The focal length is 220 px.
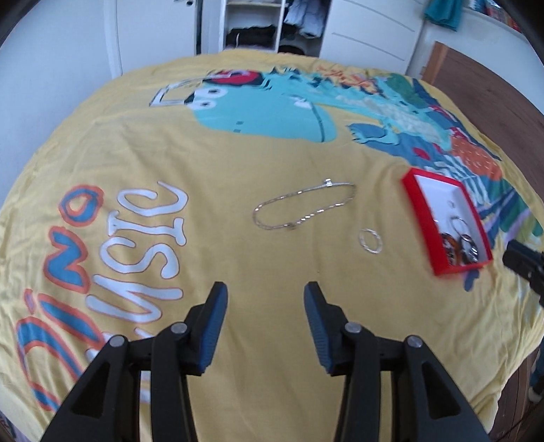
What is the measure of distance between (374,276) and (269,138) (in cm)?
29.2

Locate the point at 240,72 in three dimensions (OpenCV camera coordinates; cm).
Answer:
(-10.2, -50.0, 59.6)

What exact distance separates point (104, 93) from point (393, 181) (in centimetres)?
99.5

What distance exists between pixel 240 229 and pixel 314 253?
9.7 cm

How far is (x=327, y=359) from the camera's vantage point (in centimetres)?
6.5

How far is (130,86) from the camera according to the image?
21.44 inches

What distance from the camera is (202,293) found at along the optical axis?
0.694 ft

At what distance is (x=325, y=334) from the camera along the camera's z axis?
74mm

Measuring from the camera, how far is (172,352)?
0.192 feet

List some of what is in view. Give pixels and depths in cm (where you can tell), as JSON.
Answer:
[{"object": "yellow dinosaur bedspread", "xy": [234, 169], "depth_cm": 32.4}, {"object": "small hoop ring", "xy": [370, 241]}, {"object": "chain necklace", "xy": [302, 208]}]

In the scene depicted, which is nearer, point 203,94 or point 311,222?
point 311,222

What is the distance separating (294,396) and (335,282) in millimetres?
139

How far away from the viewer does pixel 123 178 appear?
0.28 meters

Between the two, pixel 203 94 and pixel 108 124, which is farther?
pixel 203 94

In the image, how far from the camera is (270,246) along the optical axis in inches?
10.21

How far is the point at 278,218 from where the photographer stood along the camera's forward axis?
283mm

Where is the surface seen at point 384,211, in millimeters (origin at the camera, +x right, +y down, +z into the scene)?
(184, -17, 320)

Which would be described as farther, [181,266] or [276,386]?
[181,266]
